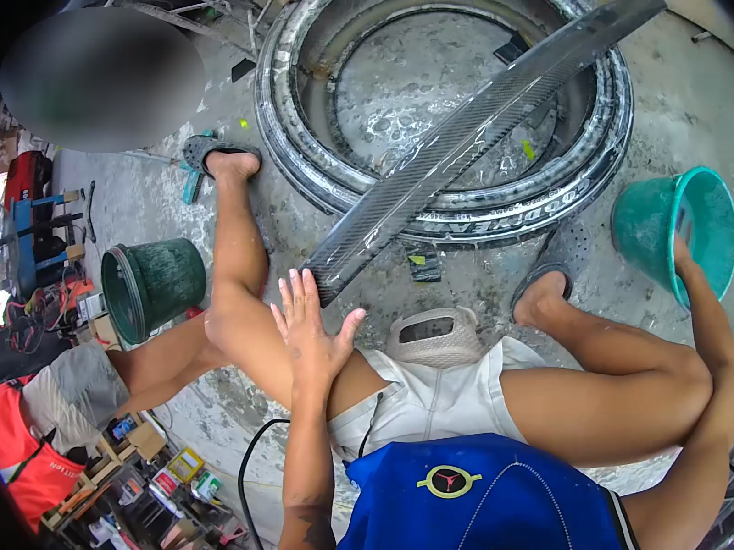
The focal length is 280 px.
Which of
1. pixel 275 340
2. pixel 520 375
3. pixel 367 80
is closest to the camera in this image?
pixel 520 375

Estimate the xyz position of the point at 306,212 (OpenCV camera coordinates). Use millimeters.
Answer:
(-153, -159, 691)

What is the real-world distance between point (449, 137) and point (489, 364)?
32.9cm

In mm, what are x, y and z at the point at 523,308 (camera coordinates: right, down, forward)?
(326, 67, 520)

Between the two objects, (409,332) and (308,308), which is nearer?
(308,308)

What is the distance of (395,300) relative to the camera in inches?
26.95

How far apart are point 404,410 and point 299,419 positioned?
156mm

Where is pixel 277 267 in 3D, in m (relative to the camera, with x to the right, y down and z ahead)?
(-0.246, -0.023, 0.749)

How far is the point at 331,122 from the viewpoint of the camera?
581 millimetres

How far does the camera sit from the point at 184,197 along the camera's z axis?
758 mm

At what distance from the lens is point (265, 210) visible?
2.360ft

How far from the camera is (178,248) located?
76.6 cm

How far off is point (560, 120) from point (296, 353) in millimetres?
677

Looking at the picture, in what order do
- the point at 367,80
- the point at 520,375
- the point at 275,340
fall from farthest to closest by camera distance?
the point at 367,80
the point at 275,340
the point at 520,375

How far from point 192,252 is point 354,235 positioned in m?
0.71

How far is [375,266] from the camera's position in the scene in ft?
2.21

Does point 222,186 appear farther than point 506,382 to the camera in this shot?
Yes

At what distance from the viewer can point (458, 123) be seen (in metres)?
0.32

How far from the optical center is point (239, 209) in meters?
0.57

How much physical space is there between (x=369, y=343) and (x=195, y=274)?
614mm

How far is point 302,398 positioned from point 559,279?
0.53 meters

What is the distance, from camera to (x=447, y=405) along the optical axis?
1.228 ft
